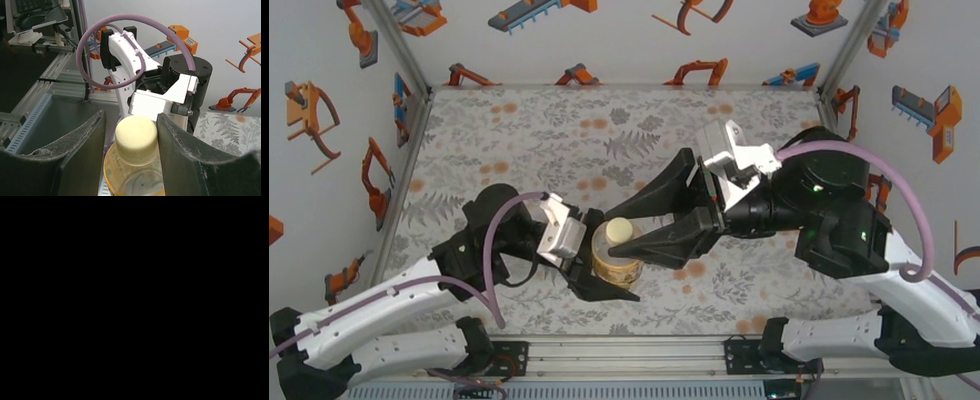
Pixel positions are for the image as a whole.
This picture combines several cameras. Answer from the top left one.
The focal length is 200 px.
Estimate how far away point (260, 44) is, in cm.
70.5
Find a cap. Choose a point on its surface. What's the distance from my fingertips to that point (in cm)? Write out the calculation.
Where the fingertips would meet: at (130, 116), depth ~ 14.9 cm
Cap: at (137, 139), depth ~ 13.0 cm
Ahead = object depth - fingertip depth = 13.0 - 14.9 = -1.9 cm
Right of the fingertips ~ 0.4 cm
Down from the fingertips ~ 1.3 cm
Distance = sqrt(ahead**2 + right**2 + down**2) = sqrt((-1.9)**2 + 0.4**2 + 1.3**2) = 2.3 cm
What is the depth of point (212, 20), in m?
0.68
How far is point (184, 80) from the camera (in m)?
0.20
